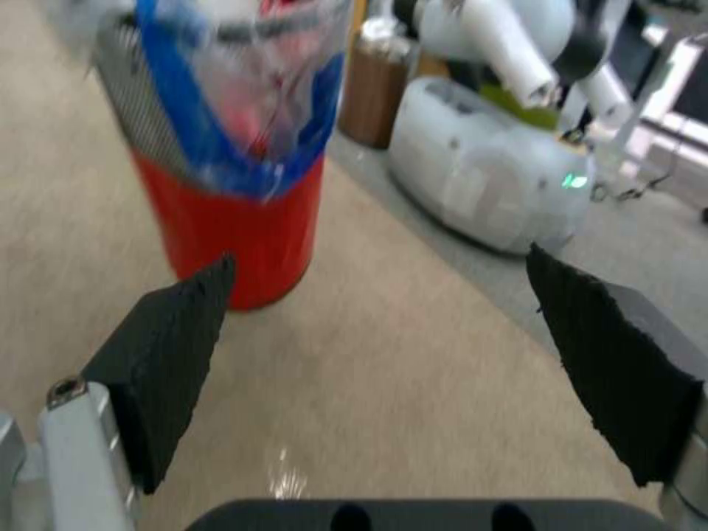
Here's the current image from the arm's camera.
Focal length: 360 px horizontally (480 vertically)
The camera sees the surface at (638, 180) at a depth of 75.6 inches.
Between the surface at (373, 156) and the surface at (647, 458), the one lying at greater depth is the surface at (373, 156).
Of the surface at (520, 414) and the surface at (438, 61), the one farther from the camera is the surface at (438, 61).
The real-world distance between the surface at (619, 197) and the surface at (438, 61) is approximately 42.8 inches.
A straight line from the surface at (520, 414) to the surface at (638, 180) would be 76.5 inches long.
